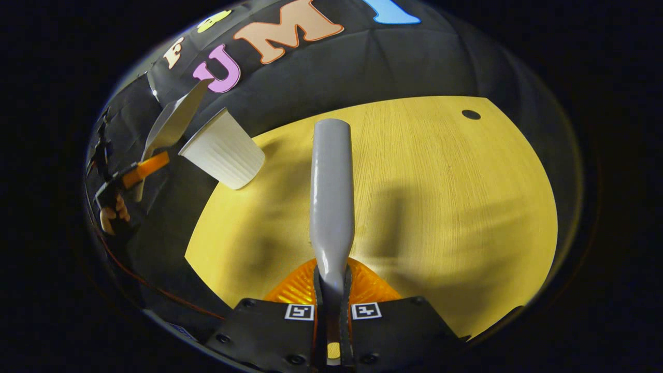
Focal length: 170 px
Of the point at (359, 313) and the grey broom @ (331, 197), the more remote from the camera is the grey broom @ (331, 197).
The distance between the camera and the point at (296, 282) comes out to 9.7 centimetres.
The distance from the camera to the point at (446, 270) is 13.9 centimetres.
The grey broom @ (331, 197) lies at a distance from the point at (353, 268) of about 6.0 centimetres.
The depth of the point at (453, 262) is 14.0 centimetres.
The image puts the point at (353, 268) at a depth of 11.5 centimetres.
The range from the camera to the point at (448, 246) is 15.2 centimetres.
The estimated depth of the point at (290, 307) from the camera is 6.6 centimetres.
